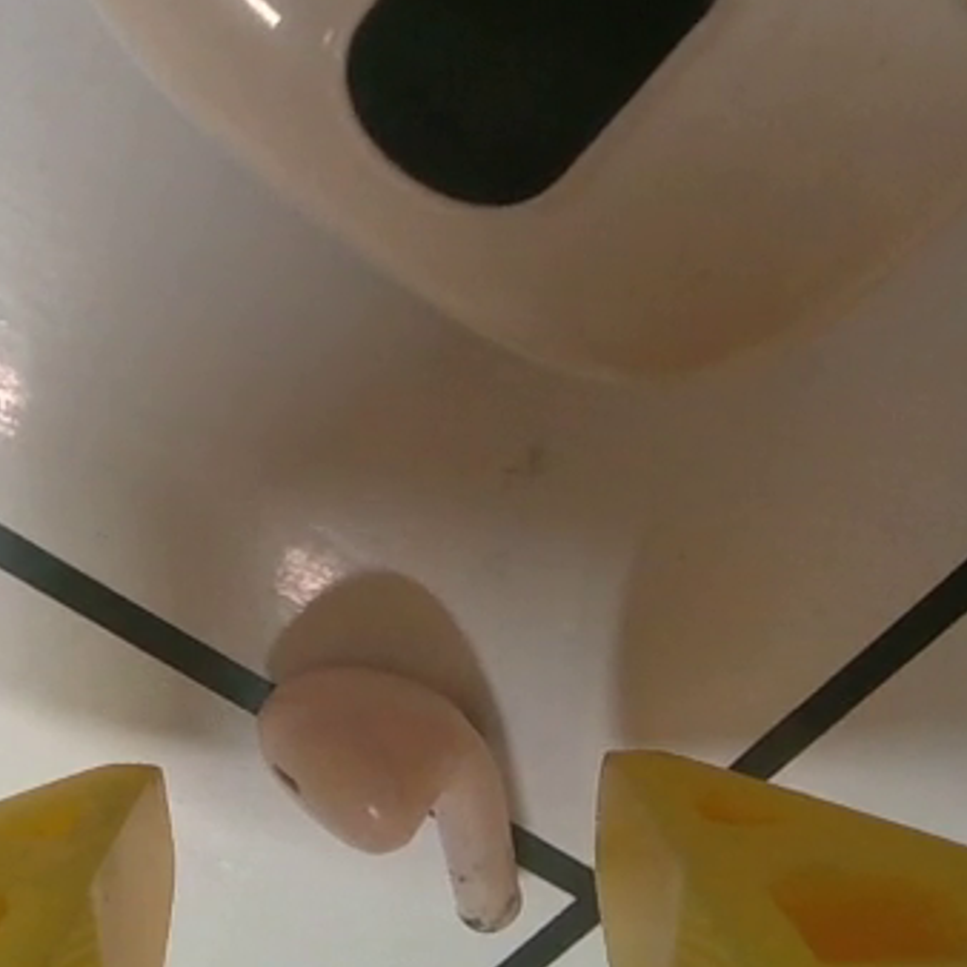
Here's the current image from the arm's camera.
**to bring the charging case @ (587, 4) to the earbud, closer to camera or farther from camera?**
farther

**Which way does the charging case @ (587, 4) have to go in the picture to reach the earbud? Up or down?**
down

